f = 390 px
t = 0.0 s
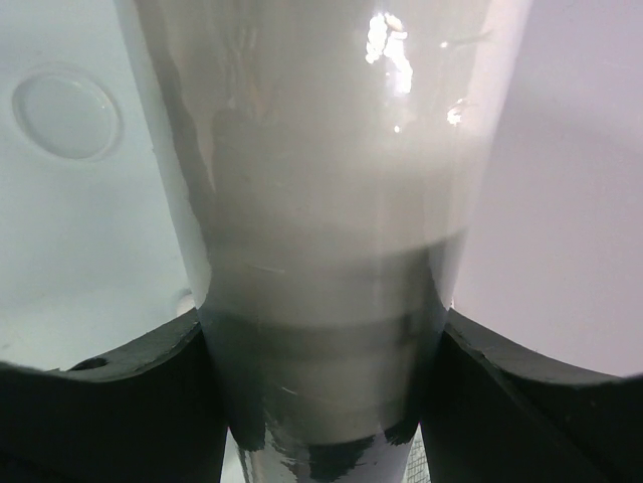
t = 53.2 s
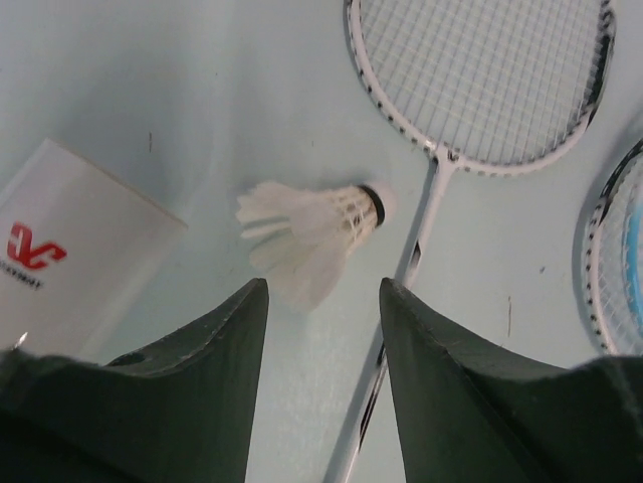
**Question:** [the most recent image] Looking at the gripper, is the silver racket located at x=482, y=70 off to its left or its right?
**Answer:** I'd say right.

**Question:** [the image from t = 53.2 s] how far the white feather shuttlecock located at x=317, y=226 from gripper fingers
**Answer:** About 2.0 inches from the white feather shuttlecock located at x=317, y=226.

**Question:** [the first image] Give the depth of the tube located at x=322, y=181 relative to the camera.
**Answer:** I'd say 2.4 inches.

